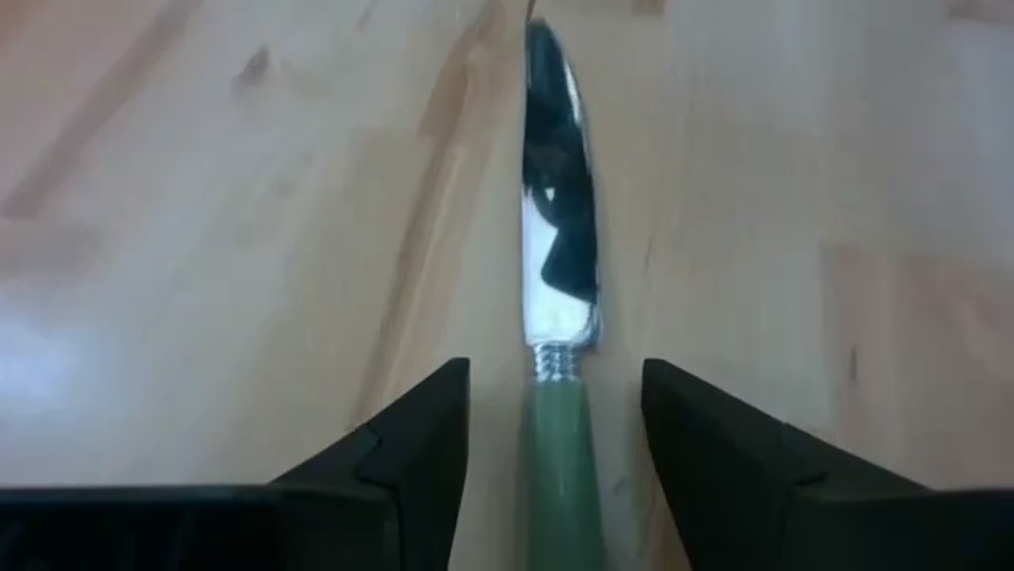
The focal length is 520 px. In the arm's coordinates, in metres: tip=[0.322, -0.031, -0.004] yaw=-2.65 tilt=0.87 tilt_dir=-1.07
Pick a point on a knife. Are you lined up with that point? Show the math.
Knife: pixel (558, 302)
Spot straight below the gripper: (558, 380)
Offset right in the image: about 0.001 m
Offset up in the image: about 0.017 m
Image right, in the arm's axes = (cos(yaw), sin(yaw)) = (cos(-2.65), sin(-2.65)) = (-0.882, -0.472)
Image up, in the arm's axes = (-sin(yaw), cos(yaw)) = (0.472, -0.882)
Move = offset right * image right + offset up * image up = 0.001 * (-0.882, -0.472) + 0.017 * (0.472, -0.882) = (0.007, -0.015) m
New position = tip + move = (0.322, -0.031) + (0.007, -0.015) = (0.329, -0.046) m
Length of the move = sqrt(0.007^2 + (-0.015)^2) = 0.017 m
Lined up (within 0.02 m)? 0.017 < 0.02, so yes
